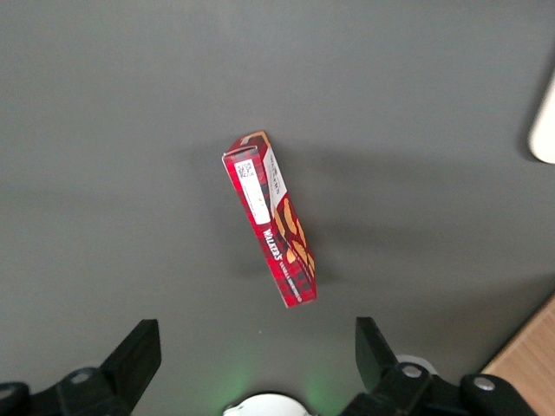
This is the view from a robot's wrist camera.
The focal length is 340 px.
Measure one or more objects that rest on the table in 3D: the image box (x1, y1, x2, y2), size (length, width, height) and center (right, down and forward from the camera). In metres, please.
- red Walkers cookie box: [222, 131, 317, 308], [0.216, 0.046, 0.103], [-0.001, 0.009, 0.440] m

